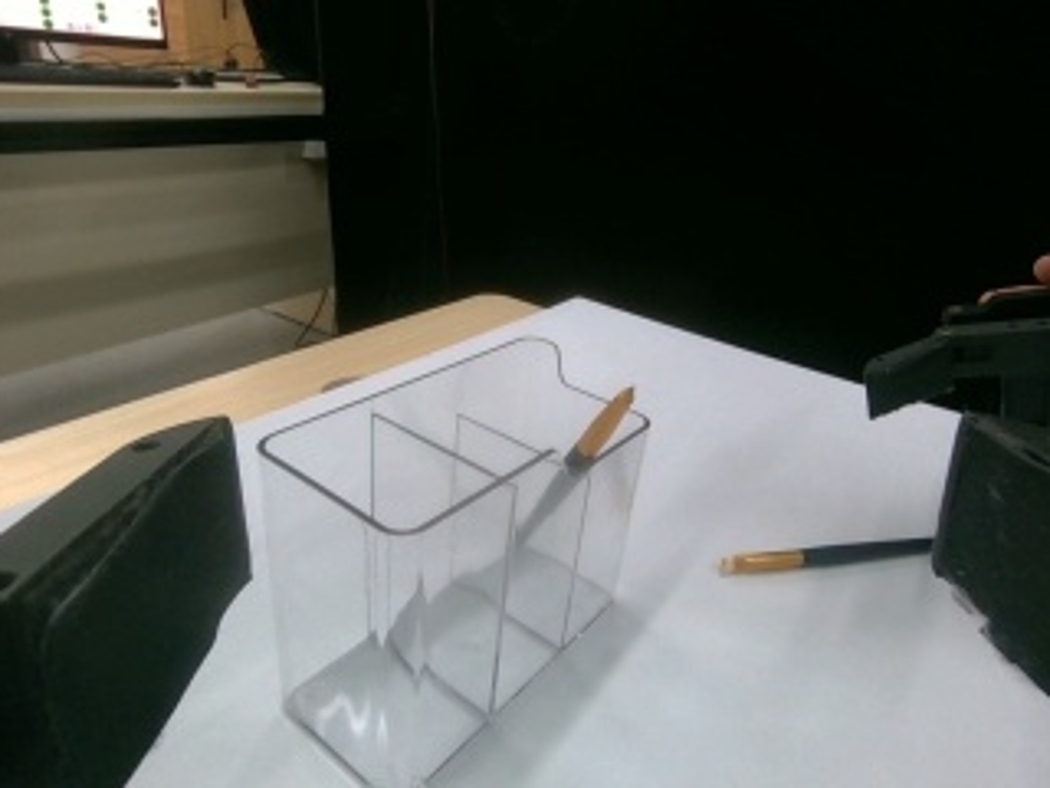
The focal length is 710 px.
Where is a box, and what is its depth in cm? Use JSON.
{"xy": [457, 556], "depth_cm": 18.6}
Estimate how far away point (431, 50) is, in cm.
140.7
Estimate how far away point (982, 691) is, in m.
0.27
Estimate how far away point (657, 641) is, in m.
0.28
